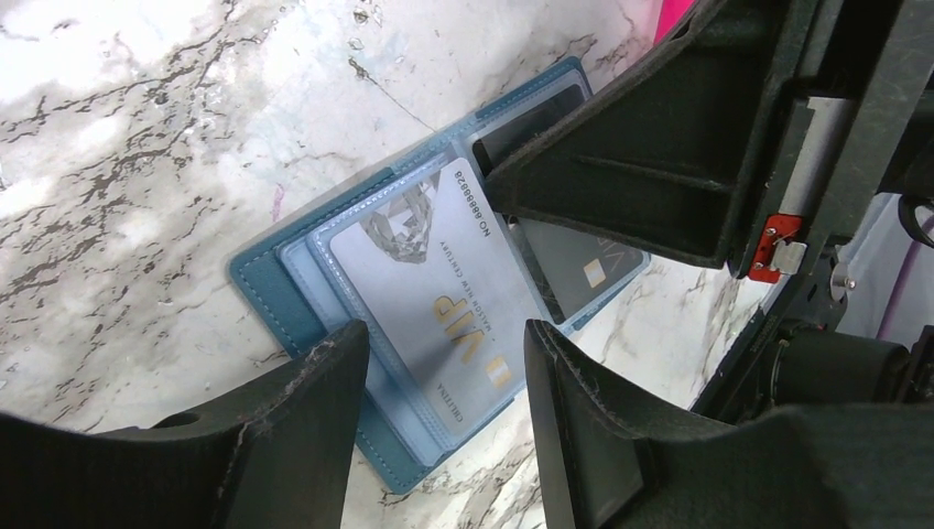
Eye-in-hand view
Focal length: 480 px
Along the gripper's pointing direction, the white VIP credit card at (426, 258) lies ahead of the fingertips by 3cm.
